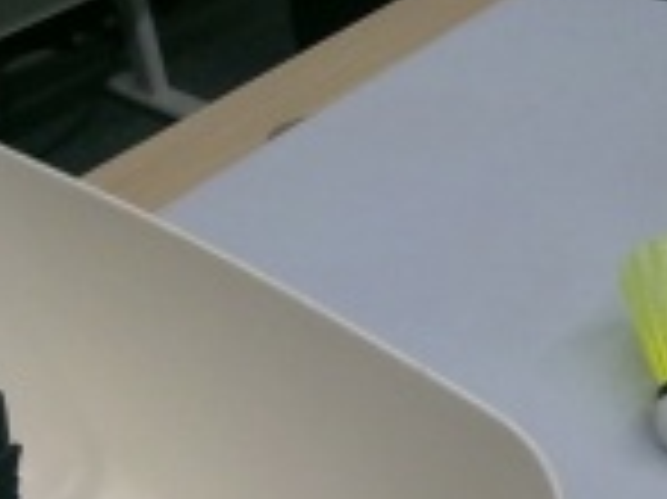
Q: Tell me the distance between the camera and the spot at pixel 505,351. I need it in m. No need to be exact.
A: 0.4 m
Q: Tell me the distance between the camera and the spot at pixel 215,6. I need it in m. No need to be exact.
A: 2.6 m
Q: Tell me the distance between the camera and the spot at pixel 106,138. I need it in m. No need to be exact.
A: 2.2 m
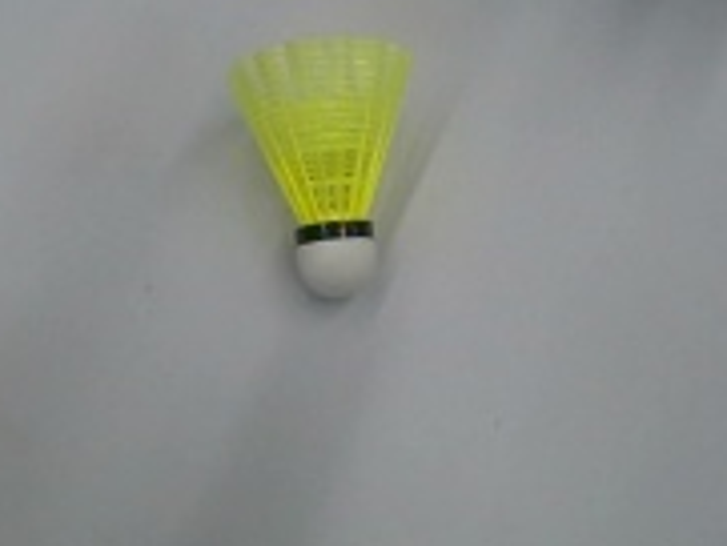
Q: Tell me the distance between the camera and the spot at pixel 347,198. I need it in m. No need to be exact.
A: 0.3 m
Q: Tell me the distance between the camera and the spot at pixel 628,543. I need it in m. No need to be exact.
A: 0.3 m
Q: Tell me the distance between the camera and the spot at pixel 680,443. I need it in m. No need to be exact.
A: 0.3 m
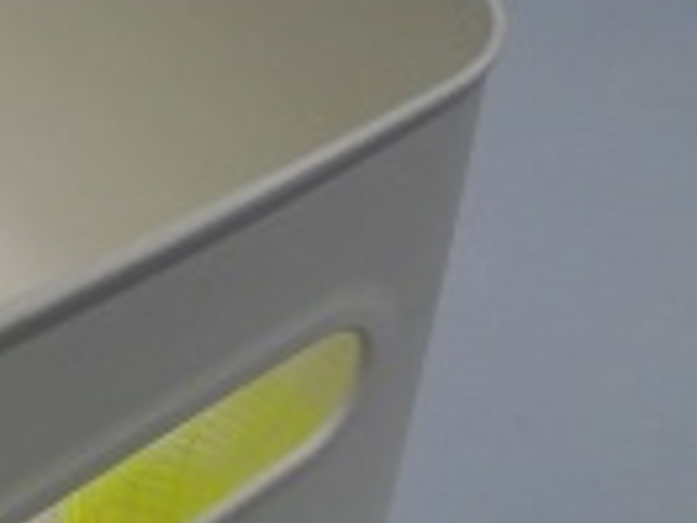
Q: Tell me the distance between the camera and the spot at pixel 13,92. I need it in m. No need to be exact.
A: 0.3 m
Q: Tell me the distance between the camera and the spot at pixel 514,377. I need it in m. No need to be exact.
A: 0.3 m
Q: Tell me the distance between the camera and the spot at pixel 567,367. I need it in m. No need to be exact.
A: 0.4 m
